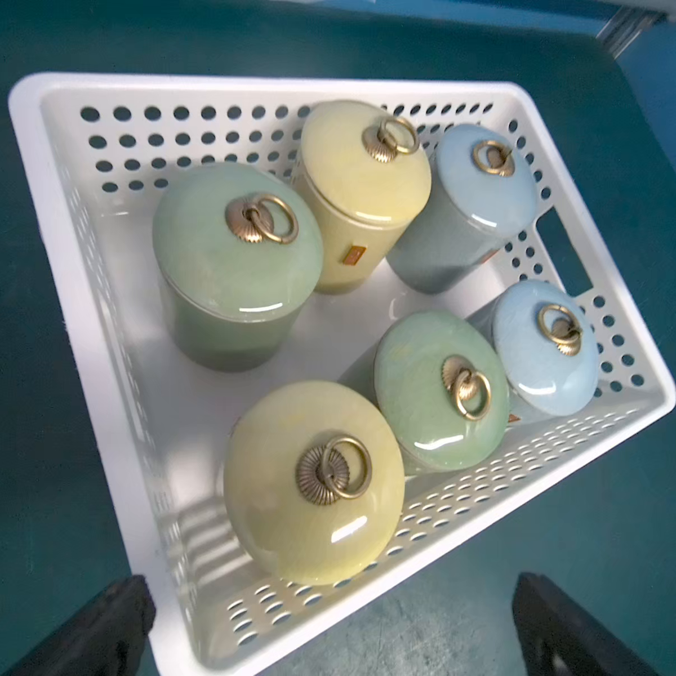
### How much reach is still needed along the approach axis to get level with the tea canister located at x=238, y=243? (Unit: millimetres) Roughly is fine.
Looks like 113 mm.

### What translation of the gripper, in its own frame, lands the fingertips on the white perforated basket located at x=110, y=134? (Unit: millimetres) Roughly is fine.
That's 117 mm left, 100 mm up and 167 mm forward.

### How far left or right of the fingertips is the tea canister located at x=238, y=243? (Unit: millimetres) Roughly is fine.
Estimate: 43 mm left.

